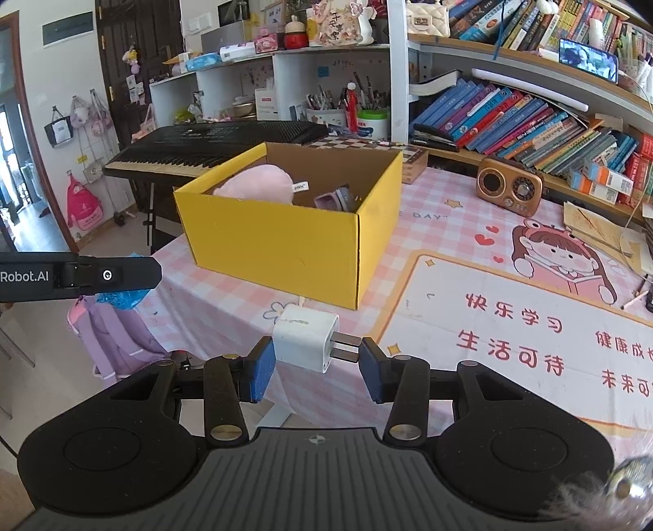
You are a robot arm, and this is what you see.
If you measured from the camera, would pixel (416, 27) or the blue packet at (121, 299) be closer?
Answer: The blue packet at (121, 299)
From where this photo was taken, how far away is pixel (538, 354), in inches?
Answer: About 10.0 in
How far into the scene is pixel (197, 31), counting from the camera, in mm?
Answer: About 1064 mm
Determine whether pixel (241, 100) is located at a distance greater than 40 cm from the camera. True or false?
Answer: True
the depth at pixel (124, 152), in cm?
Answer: About 105.7 cm
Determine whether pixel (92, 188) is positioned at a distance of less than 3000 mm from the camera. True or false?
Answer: True
